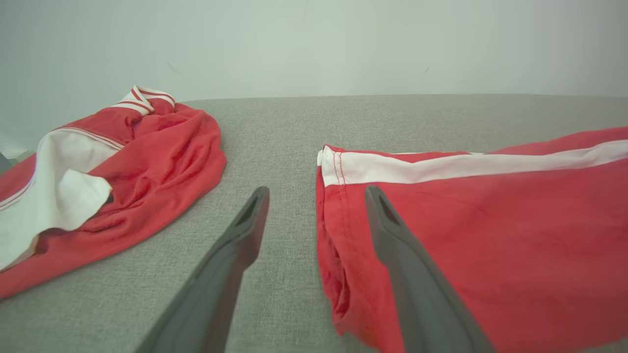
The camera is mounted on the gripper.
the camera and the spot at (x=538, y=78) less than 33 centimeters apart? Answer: No.
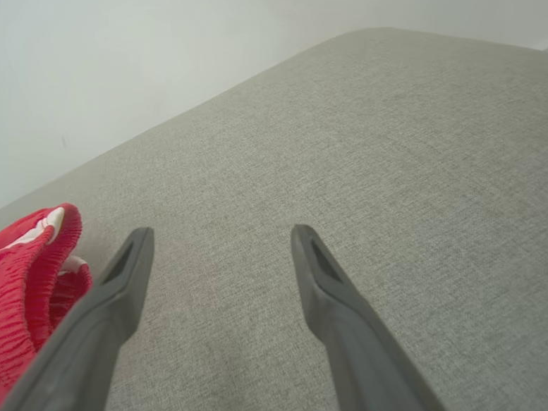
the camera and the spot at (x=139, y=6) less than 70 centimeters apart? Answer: Yes.
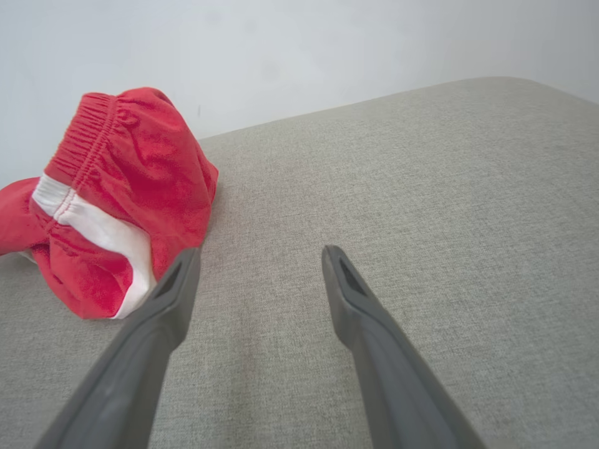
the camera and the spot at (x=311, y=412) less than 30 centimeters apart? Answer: Yes.
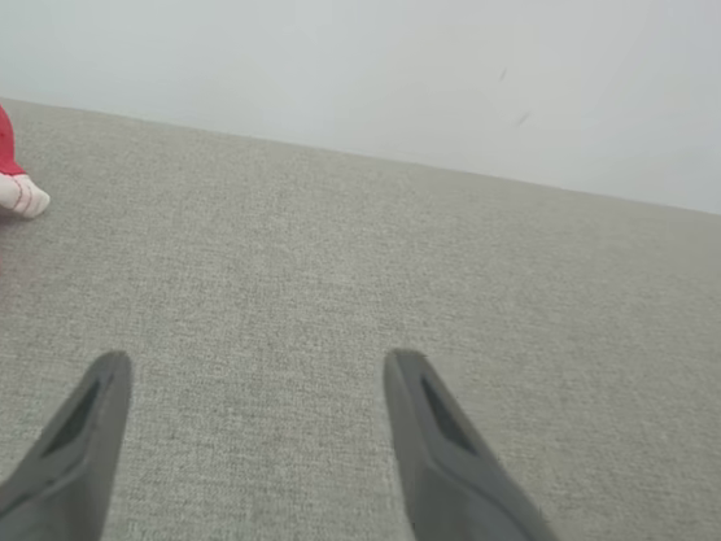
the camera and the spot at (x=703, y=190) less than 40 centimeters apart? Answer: No.
